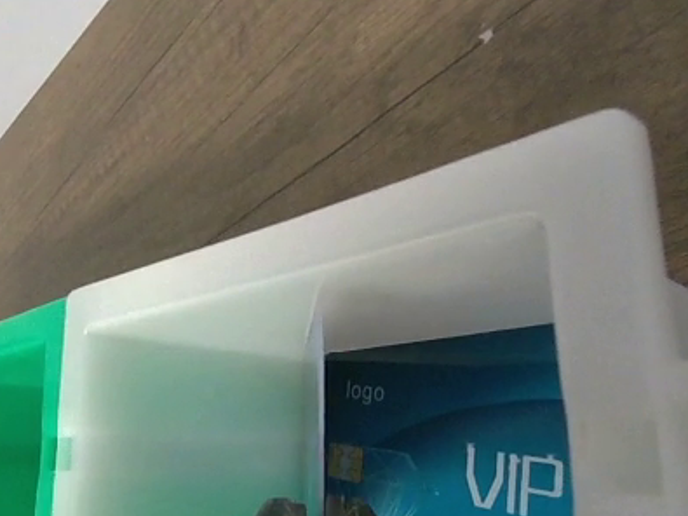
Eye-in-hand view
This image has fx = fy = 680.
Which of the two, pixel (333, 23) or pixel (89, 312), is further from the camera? pixel (333, 23)
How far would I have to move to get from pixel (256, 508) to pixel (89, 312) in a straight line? 6.3cm
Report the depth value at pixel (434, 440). 14.3cm
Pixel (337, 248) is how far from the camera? 9.5cm
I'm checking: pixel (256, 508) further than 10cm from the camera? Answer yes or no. yes
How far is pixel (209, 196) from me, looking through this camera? 25.6cm
